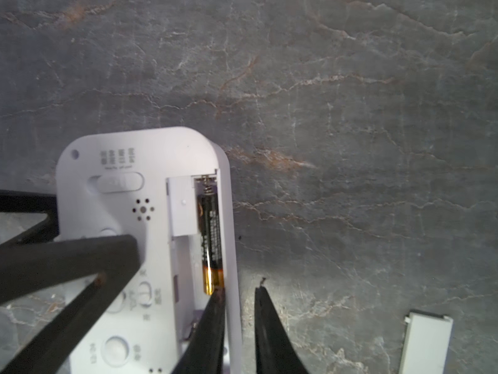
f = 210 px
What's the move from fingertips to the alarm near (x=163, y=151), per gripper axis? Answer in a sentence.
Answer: Move the gripper 32 mm to the left, 59 mm up and 21 mm forward.
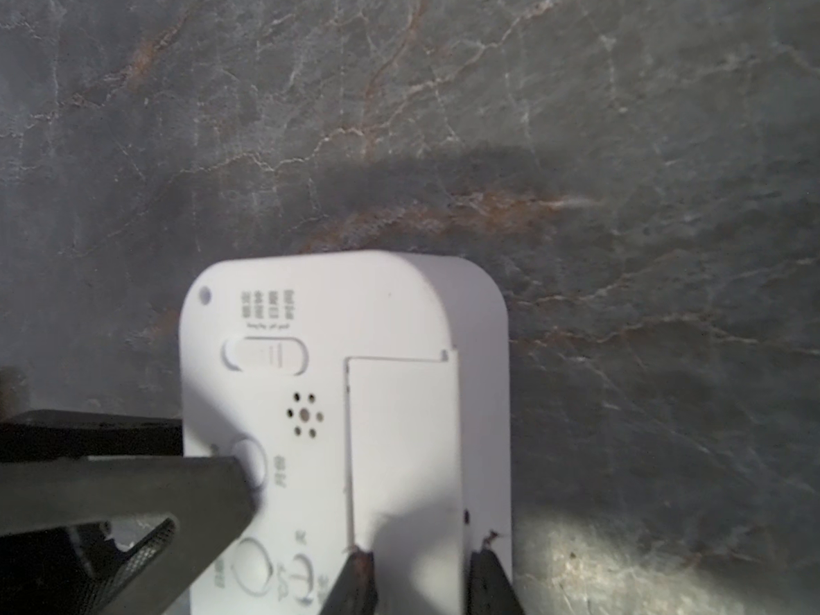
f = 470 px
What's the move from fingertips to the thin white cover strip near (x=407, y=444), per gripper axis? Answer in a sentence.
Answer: Move the gripper 2 mm to the left, 27 mm up and 8 mm forward.
